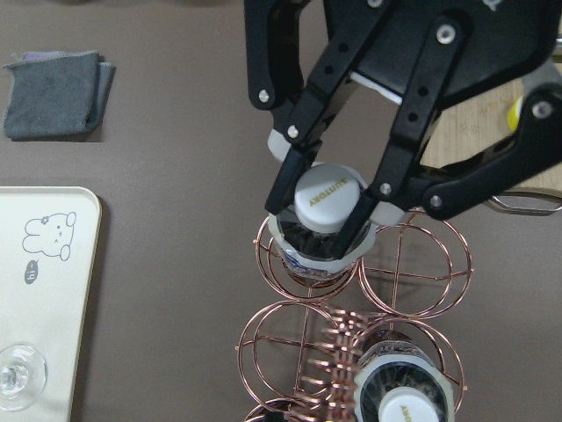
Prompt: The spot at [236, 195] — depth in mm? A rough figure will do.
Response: 487 mm

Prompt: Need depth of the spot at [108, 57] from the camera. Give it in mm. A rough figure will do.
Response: 556 mm

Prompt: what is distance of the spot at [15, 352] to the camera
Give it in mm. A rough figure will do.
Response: 451 mm

